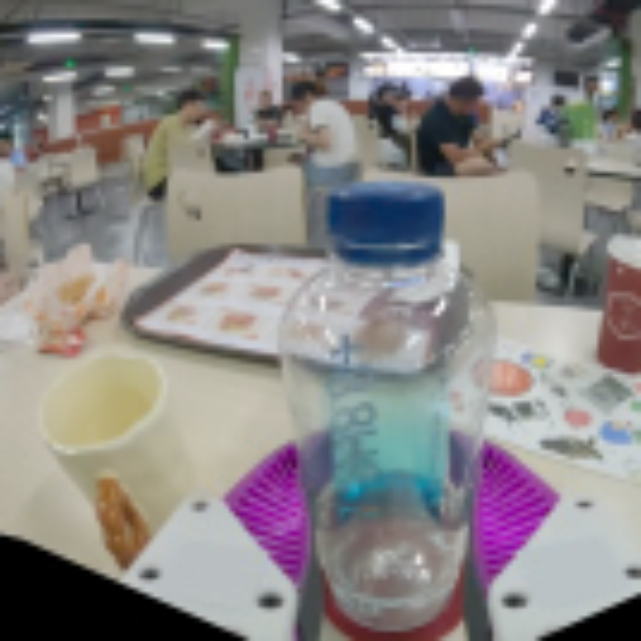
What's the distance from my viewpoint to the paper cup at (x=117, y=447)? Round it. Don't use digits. nineteen centimetres
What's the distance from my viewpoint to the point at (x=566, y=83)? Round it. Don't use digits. five hundred fifty-six centimetres
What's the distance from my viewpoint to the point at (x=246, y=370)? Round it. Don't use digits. forty-one centimetres
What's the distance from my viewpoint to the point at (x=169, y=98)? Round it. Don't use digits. six hundred seventy-four centimetres
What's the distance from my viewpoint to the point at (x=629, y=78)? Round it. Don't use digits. four hundred six centimetres
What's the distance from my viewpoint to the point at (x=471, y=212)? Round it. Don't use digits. seventy centimetres
